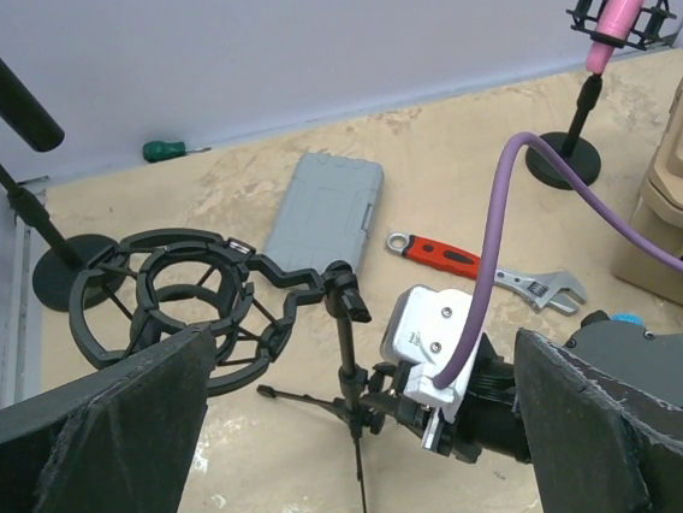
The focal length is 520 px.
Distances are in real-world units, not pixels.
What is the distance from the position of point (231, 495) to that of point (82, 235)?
1.266 feet

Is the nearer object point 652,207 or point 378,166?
point 652,207

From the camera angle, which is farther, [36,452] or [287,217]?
[287,217]

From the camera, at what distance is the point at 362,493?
49.8 centimetres

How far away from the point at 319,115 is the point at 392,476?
1.810 ft

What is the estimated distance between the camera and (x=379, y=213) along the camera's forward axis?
70.6 cm

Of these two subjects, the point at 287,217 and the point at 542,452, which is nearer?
the point at 542,452

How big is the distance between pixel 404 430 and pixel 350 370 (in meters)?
0.175

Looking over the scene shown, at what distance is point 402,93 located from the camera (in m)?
0.842

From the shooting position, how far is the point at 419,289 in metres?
0.273

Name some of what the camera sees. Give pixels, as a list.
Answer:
- tripod stand (346, 345)

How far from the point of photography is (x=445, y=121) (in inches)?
31.82

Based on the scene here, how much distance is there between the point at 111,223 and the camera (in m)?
0.724

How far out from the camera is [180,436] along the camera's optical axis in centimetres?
12.4

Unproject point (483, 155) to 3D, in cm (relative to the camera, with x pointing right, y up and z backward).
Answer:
(21.5, 15.1, -75.9)

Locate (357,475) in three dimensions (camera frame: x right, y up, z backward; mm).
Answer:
(17, -213, -504)

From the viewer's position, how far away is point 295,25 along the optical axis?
0.714m

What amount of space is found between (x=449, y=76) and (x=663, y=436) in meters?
0.854
